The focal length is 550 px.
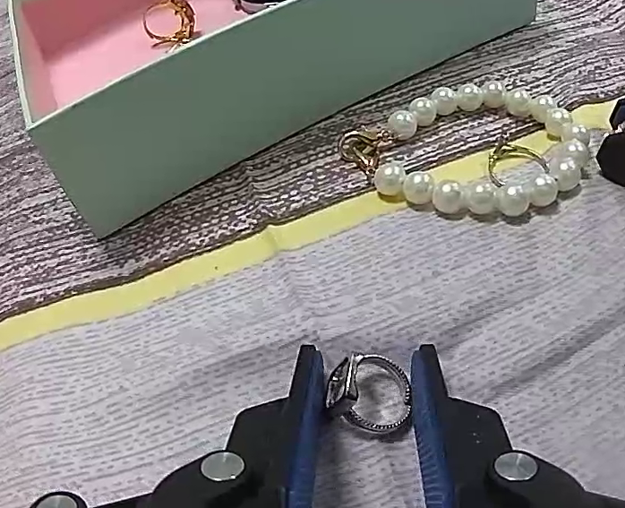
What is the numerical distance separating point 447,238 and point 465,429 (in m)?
0.07

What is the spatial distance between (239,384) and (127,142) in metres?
0.08

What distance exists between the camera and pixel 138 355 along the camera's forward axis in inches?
5.53

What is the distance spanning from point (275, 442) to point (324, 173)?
10.1 centimetres

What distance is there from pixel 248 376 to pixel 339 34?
4.21 inches

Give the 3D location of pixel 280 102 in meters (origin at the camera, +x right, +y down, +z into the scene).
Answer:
(-0.011, -0.048, 0.171)

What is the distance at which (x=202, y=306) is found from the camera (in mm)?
149

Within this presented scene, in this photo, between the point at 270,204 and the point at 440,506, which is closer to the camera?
the point at 440,506

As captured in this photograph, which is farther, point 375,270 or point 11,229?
point 11,229

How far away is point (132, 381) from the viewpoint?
135 millimetres

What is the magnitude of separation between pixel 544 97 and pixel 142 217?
141 mm

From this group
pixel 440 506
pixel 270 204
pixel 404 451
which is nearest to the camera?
pixel 440 506

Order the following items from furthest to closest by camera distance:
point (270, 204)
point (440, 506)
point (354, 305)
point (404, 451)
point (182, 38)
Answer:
point (182, 38)
point (270, 204)
point (354, 305)
point (404, 451)
point (440, 506)

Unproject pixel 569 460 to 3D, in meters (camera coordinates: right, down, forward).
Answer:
(0.055, 0.047, 0.106)

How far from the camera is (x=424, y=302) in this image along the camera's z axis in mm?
138

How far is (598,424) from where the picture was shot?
0.11 metres

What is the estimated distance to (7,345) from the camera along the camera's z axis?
14.6cm

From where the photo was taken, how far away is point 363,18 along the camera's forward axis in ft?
0.54

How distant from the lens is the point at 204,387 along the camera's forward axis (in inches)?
5.17

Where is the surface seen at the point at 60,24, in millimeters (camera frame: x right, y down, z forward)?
(-131, -113, 242)

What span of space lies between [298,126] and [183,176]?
0.04 meters

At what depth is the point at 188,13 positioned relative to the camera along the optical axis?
22.9cm

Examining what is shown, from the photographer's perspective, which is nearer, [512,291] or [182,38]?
[512,291]
